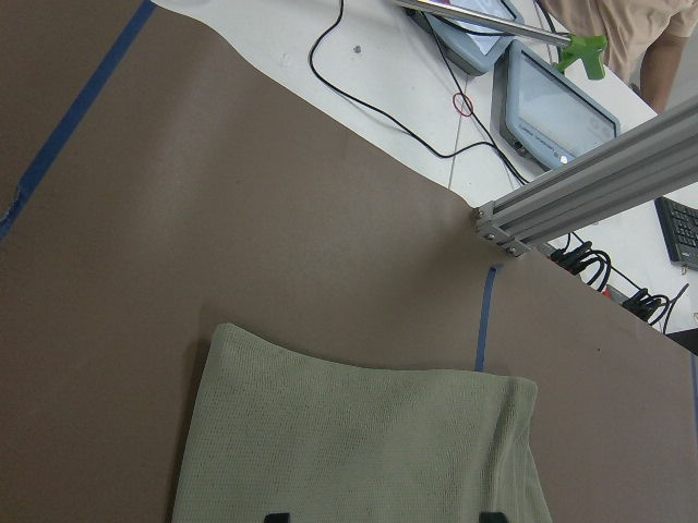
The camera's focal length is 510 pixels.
1. Let me know the depth of point (366, 258).
approximately 45.3 centimetres
2. farther from camera: point (283, 507) or point (35, 378)?
point (283, 507)
3. Please report the distance between the lens and point (145, 126).
approximately 37.8 centimetres
4. Is point (292, 411) more distant from the camera than 90 centimetres?
no
5. From the camera's viewpoint, is point (301, 439) closer in than point (447, 357)?
yes
6. Give the 3D distance separating point (35, 378) and point (366, 258).
approximately 26.4 centimetres
7. What's the distance between point (292, 411) and point (145, 126)?
approximately 23.7 centimetres
